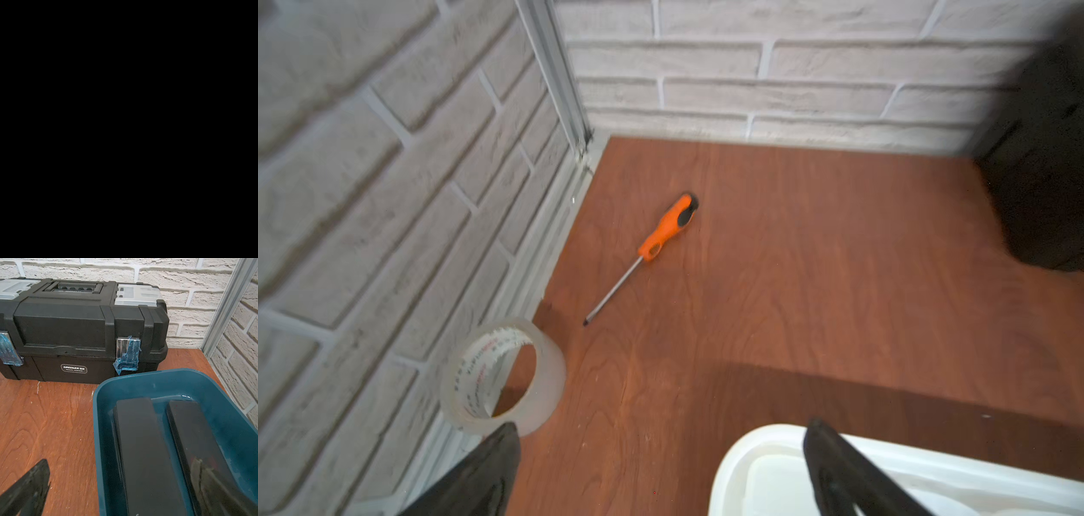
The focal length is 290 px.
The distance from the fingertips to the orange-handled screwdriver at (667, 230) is 28.0 cm.
